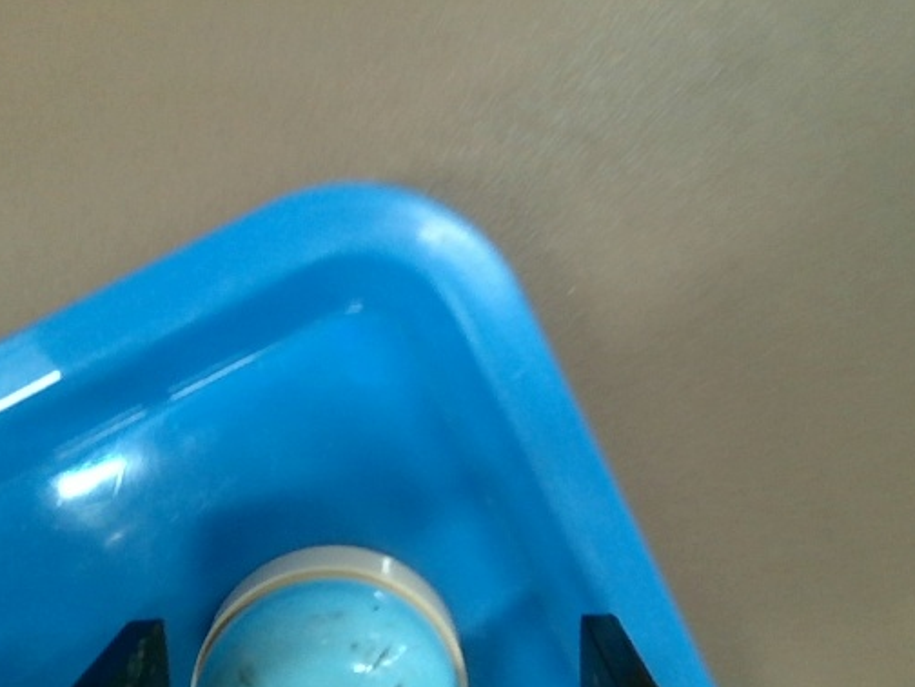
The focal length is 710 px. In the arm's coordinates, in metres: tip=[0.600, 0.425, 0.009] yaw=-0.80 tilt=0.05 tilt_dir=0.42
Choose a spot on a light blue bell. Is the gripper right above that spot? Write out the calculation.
Light blue bell: at (329, 671)
Where the gripper would land: (373, 629)
Error right in the picture ≈ -0.008 m
Error up in the picture ≈ 0.005 m (as if seen from straight overhead; perspective puts the point's pixel below the landing spot)
Picture right, in the arm's axes = (cos(yaw), sin(yaw)) = (cos(-0.80), sin(-0.80)) = (0.697, -0.717)
Picture up, in the arm's axes = (-sin(yaw), cos(yaw)) = (0.717, 0.697)
Move = error right × picture right + error up × picture up = -0.008 × (0.697, -0.717) + 0.005 × (0.717, 0.697) = (-0.002, 0.009) m
New position = tip + move = (0.600, 0.425) + (-0.002, 0.009) = (0.598, 0.434) m
Length of the move = √((-0.002)² + 0.009²) = 0.009 m
Lined up (within 0.02 m)? 0.009 < 0.02, so yes
